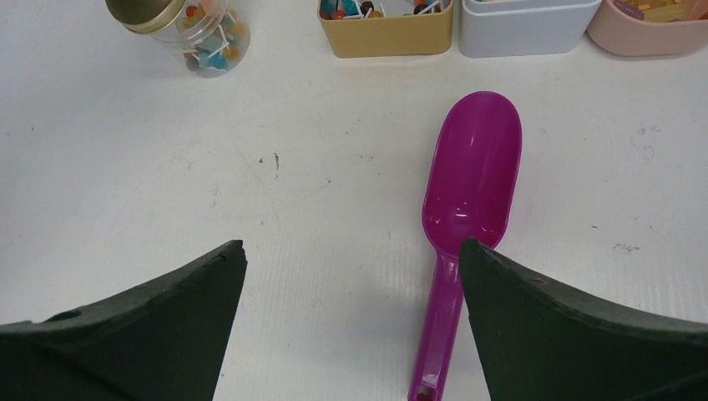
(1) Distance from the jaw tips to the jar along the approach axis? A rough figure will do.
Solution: 0.24 m
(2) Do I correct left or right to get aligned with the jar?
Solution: Left
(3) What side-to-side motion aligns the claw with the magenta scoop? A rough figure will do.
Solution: Right by 0.09 m
